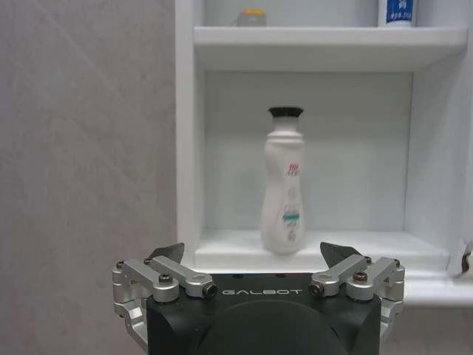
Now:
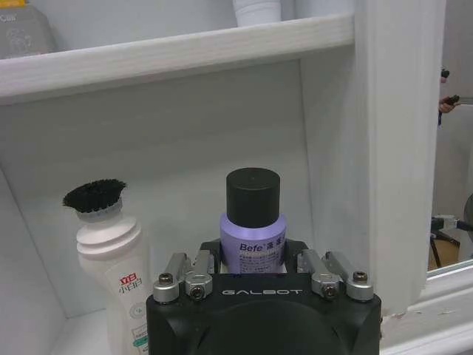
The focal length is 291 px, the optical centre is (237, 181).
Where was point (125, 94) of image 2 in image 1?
[291, 77]
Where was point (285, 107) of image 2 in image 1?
[396, 105]
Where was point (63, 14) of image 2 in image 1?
[270, 25]
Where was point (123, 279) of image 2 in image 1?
[291, 166]
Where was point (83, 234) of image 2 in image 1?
[274, 133]
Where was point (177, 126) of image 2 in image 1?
[319, 104]
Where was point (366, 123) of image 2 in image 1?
[469, 93]
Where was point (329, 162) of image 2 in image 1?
[430, 139]
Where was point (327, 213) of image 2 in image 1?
[423, 183]
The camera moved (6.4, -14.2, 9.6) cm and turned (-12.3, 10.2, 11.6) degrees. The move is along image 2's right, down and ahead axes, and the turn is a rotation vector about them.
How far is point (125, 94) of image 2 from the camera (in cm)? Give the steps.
Match in image 1: (291, 77)
Lens distortion: small
Without the rotation = (291, 77) rotated by (12.3, -10.2, -11.6) degrees = (211, -3)
Parallax in y = -3 − 94 = -97 px
Pixels from centre = -3 − 181 = -184 px
Depth = (focal length × move down − pixels from centre × move ahead) / parallax = (291 × (-14.2) − (-184) × 9.6) / (-97) = (-4132.2 − (-1766.4)) / (-97) = -2365.8 / (-97) = 24.4 cm
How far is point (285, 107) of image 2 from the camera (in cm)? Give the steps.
Match in image 1: (396, 105)
Lens distortion: small
Without the rotation = (396, 105) rotated by (12.3, -10.2, -11.6) degrees = (321, 15)
Parallax in y = 15 − 107 = -92 px
Pixels from centre = 15 − 181 = -166 px
Depth = (focal length × move down − pixels from centre × move ahead) / parallax = (291 × (-14.2) − (-166) × 9.6) / (-92) = (-4132.2 − (-1593.6)) / (-92) = -2538.6 / (-92) = 27.6 cm
